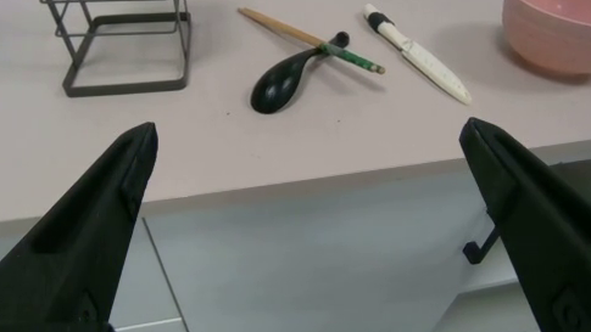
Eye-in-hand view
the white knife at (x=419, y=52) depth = 433 mm
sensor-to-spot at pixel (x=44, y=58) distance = 425 mm
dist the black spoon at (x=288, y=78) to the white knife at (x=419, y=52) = 164 mm
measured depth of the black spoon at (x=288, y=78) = 364 mm
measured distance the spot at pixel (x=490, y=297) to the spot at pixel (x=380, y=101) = 738 mm
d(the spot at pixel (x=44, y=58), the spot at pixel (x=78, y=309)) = 444 mm
